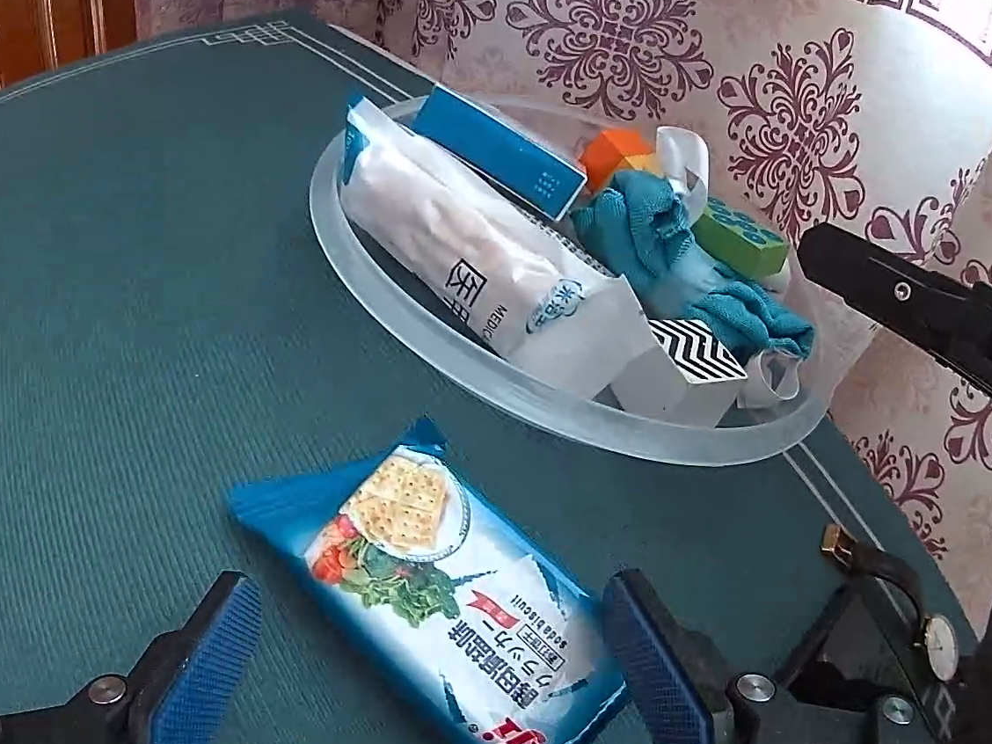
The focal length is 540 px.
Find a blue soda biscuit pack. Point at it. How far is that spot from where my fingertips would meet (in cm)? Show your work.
Where the fingertips would meet: pixel (434, 572), depth ≈ 13.1 cm
Blue soda biscuit pack: pixel (472, 621), depth ≈ 11.0 cm
Forward = object depth - fingertip depth = 11.0 - 13.1 = -2.1 cm
Right of the fingertips ≈ 0.8 cm
Down from the fingertips ≈ 0.5 cm
Distance = sqrt(forward^2 + right^2 + down^2) = sqrt((-2.1)^2 + 0.8^2 + 0.5^2) = 2.3 cm
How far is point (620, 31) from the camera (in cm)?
27.2
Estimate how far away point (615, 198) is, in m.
0.167
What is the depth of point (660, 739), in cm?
7.7
